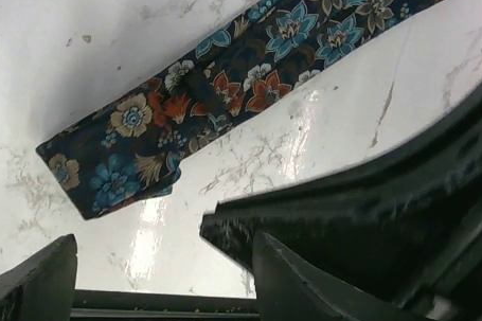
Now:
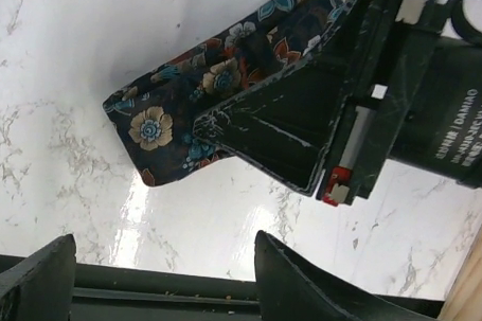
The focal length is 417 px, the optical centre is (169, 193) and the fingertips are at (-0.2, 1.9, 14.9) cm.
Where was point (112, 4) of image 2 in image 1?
[54, 54]
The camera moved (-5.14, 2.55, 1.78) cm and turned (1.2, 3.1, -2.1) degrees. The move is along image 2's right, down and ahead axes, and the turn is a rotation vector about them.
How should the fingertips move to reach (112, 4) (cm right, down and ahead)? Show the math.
Same point in image 1: (54, 54)
Lens distortion: small
With the camera's turn undone = (54, 54) rotated by (-1.2, -3.1, 2.1) degrees = (35, 57)
Parallax in x = 35 - 112 = -77 px
Pixels from centre = 35 - 169 = -134 px
Depth = (focal length * move right - pixels from centre * move ahead) / parallax = (417 * (-5.14) - (-134) * 1.78) / (-77) = (-2143.38 - (-238.52)) / (-77) = -1904.86 / (-77) = 24.7 cm
Right of the camera = (x - centre x) * depth / focal length = (112 - 169) * 24.7 / 417 = -3.4 cm
Down from the camera = (y - centre y) * depth / focal length = (4 - 193) * 24.7 / 417 = -11.2 cm
Offset = (right, down, depth) - fingertips = (-3.4, -11.2, 24.7) - (-0.2, 1.9, 14.9) = (-3.2, -13.1, 9.8) cm
Between the fingers? no
